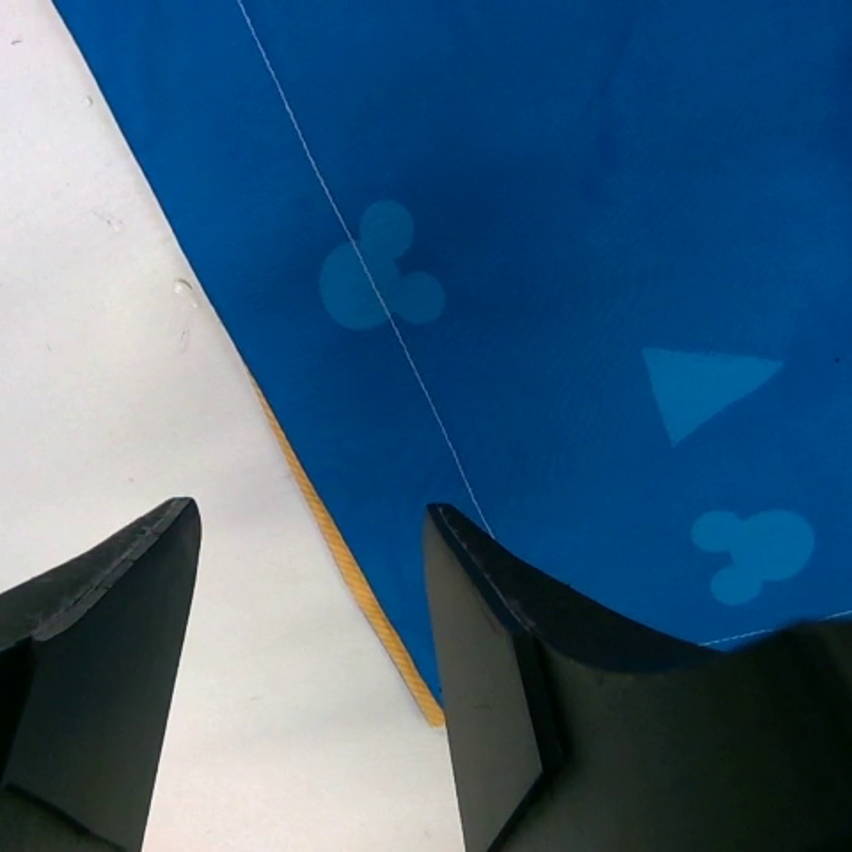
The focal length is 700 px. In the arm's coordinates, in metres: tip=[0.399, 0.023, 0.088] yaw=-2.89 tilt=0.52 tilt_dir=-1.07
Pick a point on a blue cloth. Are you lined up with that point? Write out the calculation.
Blue cloth: pixel (623, 217)
Going straight down, the gripper lands at: (348, 413)
Gap right in the picture: about 0.071 m
Gap up in the picture: about 0.058 m
Picture right, in the arm's axes = (cos(yaw), sin(yaw)) = (cos(-2.89), sin(-2.89)) = (-0.969, -0.249)
Picture up, in the arm's axes = (-sin(yaw), cos(yaw)) = (0.249, -0.969)
Move = gap right * picture right + gap up * picture up = 0.071 * (-0.969, -0.249) + 0.058 * (0.249, -0.969) = (-0.054, -0.074) m
Goal = tip + move = (0.399, 0.023) + (-0.054, -0.074) = (0.345, -0.051) m
Distance to move = sqrt((-0.054)^2 + (-0.074)^2) = 0.092 m
Lined up (within 0.02 m)? 0.092 >= 0.02, so no
